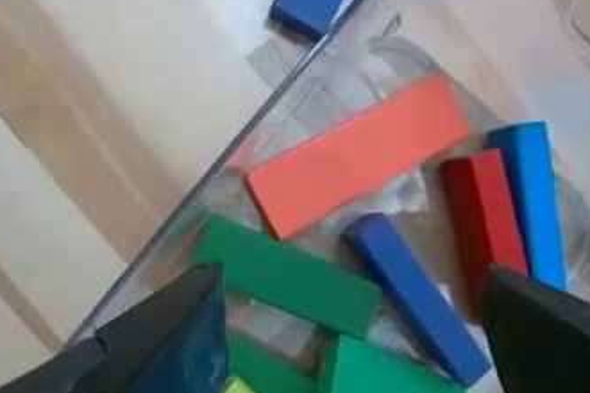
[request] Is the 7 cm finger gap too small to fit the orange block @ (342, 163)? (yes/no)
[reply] No.
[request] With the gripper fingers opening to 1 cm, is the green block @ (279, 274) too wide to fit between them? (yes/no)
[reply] Yes.
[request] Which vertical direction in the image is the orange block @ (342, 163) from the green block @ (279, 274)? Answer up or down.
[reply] Up.
